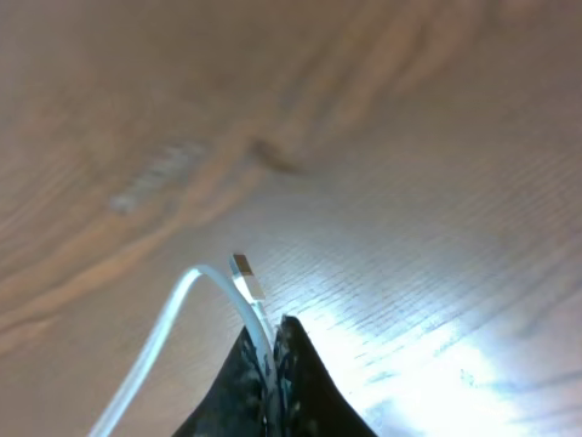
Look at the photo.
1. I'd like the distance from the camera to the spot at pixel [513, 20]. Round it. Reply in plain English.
About 22cm.
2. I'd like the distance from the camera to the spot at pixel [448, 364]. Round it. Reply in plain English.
About 28cm.
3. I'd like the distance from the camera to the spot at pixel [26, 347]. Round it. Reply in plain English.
About 32cm.
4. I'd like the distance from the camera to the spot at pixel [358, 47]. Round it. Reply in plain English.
About 24cm.
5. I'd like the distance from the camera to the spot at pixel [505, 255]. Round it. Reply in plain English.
About 26cm.
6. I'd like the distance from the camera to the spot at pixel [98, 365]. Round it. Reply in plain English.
About 31cm.
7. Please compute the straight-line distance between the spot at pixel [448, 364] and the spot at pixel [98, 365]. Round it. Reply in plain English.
Straight line: 27cm.
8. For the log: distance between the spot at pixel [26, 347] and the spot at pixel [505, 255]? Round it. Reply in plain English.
I get 38cm.
